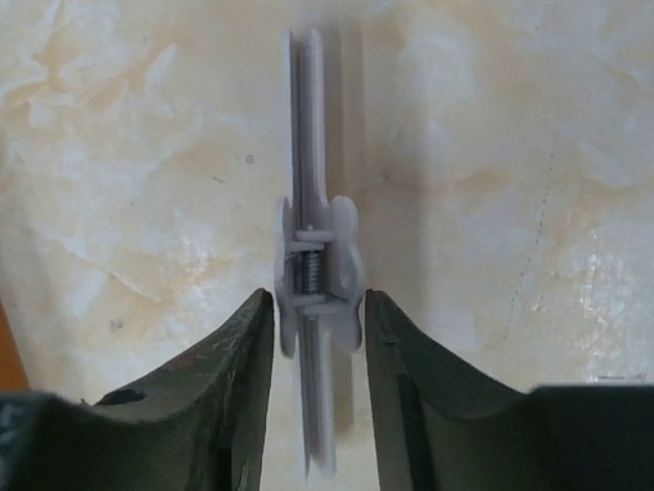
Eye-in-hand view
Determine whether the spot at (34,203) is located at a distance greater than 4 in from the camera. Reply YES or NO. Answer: YES
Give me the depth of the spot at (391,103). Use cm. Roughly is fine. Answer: That's 17 cm.
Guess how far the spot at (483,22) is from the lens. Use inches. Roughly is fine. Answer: Close to 6 in.
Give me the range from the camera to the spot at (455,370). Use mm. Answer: Approximately 88 mm.
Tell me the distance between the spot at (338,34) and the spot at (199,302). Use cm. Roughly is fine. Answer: 11 cm or so.
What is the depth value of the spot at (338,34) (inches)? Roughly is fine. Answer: It's about 7 in away.
